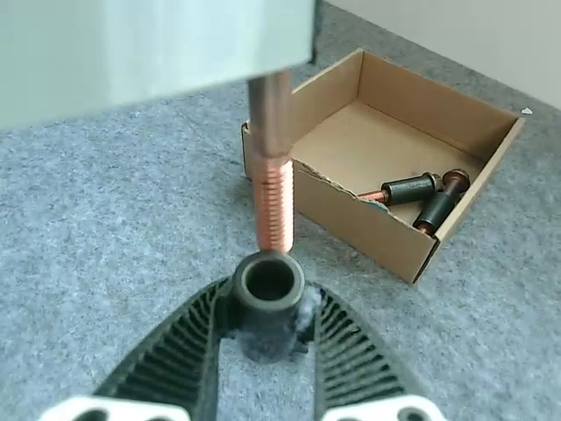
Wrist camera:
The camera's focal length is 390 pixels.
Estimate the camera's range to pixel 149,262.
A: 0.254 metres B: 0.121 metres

A: 0.254 metres

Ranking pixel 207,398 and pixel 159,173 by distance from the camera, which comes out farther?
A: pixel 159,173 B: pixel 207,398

A: pixel 159,173

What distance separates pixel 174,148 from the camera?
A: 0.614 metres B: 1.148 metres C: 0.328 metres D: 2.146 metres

C: 0.328 metres

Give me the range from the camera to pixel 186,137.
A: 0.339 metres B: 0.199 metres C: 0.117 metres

A: 0.339 metres

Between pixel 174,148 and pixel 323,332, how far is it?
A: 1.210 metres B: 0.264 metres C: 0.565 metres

B: 0.264 metres

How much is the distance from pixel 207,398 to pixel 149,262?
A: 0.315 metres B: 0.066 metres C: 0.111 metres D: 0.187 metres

D: 0.187 metres

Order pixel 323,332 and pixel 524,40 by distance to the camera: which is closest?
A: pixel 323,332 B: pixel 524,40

A: pixel 323,332

